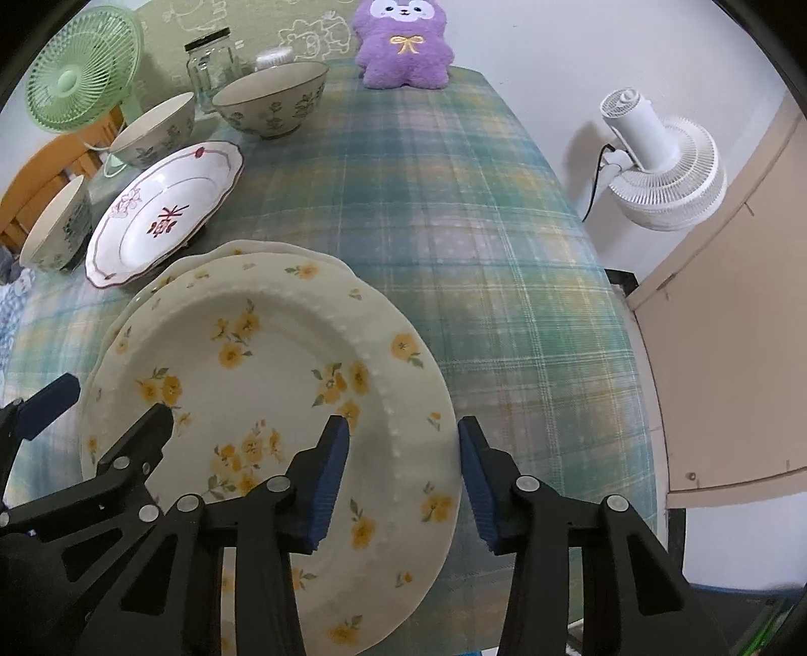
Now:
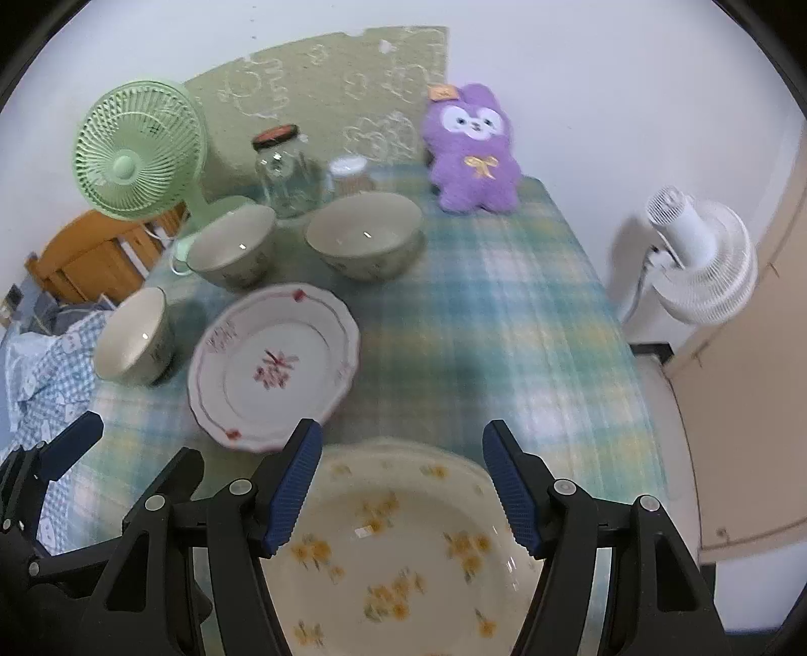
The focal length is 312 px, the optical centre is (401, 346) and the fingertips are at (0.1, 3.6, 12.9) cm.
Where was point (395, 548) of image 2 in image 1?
[252, 388]
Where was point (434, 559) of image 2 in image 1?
[297, 405]
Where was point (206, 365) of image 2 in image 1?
[108, 228]
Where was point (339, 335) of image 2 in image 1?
[225, 172]
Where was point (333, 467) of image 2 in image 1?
[191, 274]
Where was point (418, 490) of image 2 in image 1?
[280, 294]
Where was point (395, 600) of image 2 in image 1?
[244, 468]
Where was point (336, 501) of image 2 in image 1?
[189, 315]
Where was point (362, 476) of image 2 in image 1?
[221, 279]
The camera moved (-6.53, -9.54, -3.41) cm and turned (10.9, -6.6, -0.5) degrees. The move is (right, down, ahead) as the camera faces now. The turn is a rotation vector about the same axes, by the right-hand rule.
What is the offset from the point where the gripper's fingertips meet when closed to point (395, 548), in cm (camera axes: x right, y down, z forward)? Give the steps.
Match in image 1: (252, 388)
Lens distortion: too large to triangulate
Depth by eye ≈ 18.3 cm
Right of the camera ≈ -0.4 cm
Down from the camera ≈ 14.0 cm
From the fingertips = (right, down, depth) - fingertips = (-0.4, 14.0, 18.3) - (0.1, 3.6, 12.9) = (-0.5, 10.4, 5.4) cm
If I closed now, would that point be between the fingertips? no
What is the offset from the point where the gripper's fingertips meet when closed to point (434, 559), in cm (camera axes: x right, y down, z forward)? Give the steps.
Match in image 1: (297, 405)
Lens distortion: too large to triangulate
Depth by eye ≈ 17.5 cm
Right of the camera ≈ 2.2 cm
Down from the camera ≈ 14.5 cm
From the fingertips = (right, down, depth) - fingertips = (2.2, 14.5, 17.5) - (0.1, 3.6, 12.9) = (2.1, 10.9, 4.6) cm
If I closed now, would that point be between the fingertips? no
